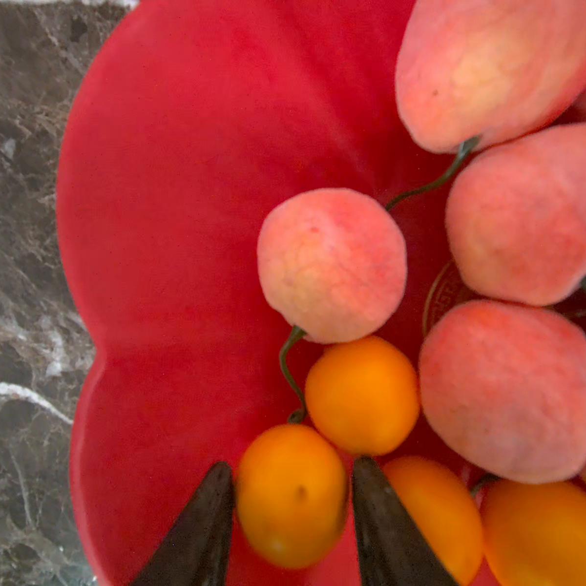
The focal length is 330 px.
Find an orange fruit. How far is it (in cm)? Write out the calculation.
Pixel: (291, 497)
Endpoints: (235, 496), (346, 496)
Apparent size = 346 - 235 = 111 px
Real size ≈ 2.9 cm
Distance = focal length × real size / apparent size = 330 × 2.9 / 111 = 8.6 cm
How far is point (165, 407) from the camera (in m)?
0.093
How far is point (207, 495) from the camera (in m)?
0.078
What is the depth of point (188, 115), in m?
0.085
